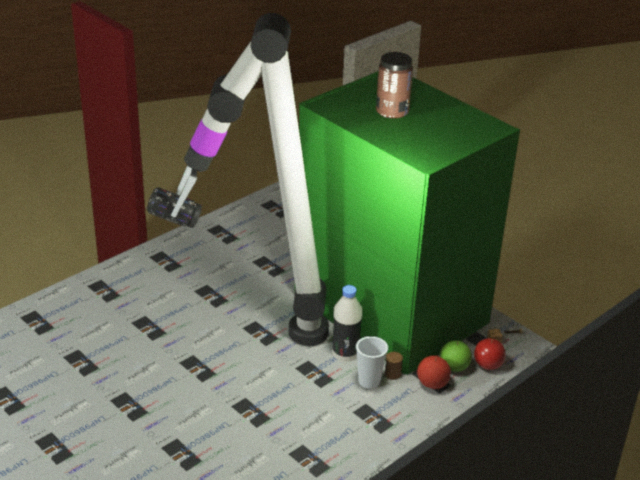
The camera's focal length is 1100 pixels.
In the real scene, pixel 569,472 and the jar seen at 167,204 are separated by 1.10 meters, point to point.
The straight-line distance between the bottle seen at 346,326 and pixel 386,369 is 0.14 meters.
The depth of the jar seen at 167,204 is 2.50 meters.
